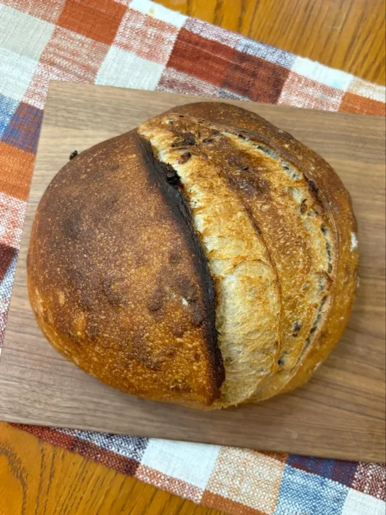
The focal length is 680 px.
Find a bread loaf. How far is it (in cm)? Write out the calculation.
Location: (196, 258)
Opposite edges: (27, 268), (356, 250)
Size in pixels = √((356 - 27)² + (268 - 250)²) = 329 px
Real size ≈ 23.5 cm
Depth = focal length × real size / size in pixels = 680 × 23.5 / 329 = 48.6 cm
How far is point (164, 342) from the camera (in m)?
0.471
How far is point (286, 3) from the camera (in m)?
0.671
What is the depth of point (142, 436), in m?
0.577
